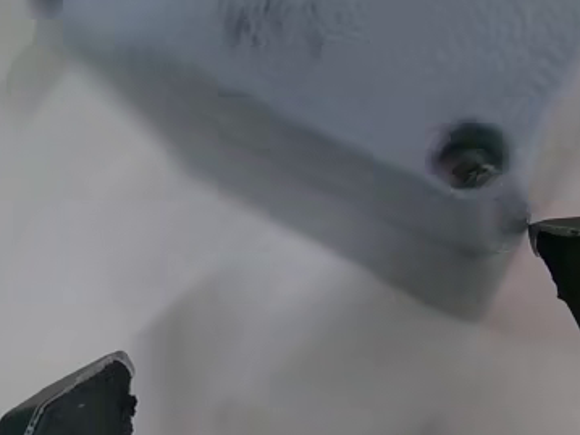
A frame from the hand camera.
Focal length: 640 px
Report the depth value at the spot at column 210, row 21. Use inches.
About 3.3 in
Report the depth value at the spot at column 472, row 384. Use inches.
About 4.4 in
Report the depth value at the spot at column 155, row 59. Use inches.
About 3.3 in
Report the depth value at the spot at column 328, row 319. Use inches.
About 4.8 in
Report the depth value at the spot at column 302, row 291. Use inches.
About 4.9 in
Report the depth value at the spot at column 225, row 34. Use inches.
About 3.2 in
